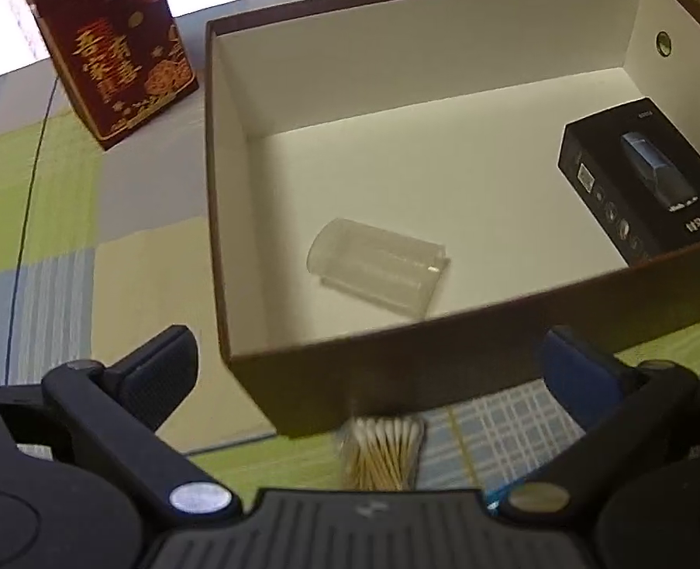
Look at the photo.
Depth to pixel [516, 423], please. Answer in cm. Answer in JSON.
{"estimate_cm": 32.2}
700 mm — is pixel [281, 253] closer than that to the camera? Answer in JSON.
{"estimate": true}
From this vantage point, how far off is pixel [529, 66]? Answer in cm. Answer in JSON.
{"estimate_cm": 43.3}
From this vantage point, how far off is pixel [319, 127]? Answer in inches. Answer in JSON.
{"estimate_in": 17.6}
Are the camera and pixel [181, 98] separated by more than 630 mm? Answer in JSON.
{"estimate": false}
